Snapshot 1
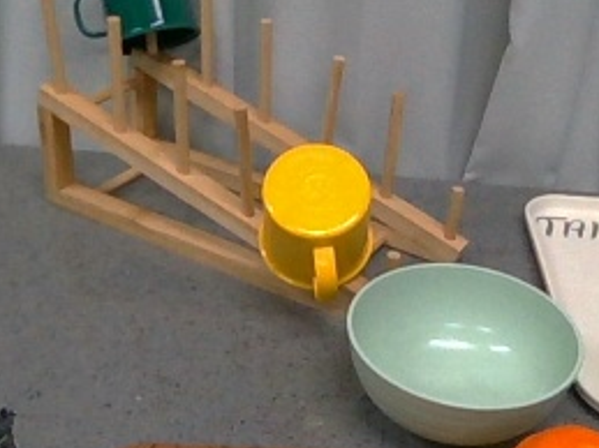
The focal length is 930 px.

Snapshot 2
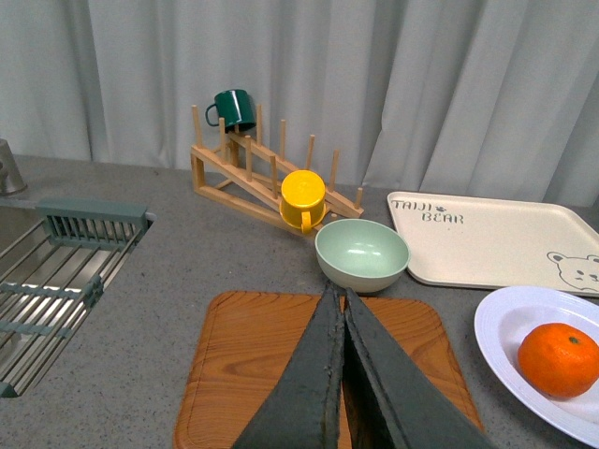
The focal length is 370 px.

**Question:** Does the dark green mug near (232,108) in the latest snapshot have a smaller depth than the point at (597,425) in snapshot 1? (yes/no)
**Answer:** No.

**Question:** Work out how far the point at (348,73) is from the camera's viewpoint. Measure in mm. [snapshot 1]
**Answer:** 775

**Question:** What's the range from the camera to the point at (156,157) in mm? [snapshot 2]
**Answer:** 822

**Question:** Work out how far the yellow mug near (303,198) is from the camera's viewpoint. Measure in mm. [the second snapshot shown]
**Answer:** 560

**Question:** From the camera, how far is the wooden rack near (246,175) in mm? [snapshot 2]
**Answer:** 668

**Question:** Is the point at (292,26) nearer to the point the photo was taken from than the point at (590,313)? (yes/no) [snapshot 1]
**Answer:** No.

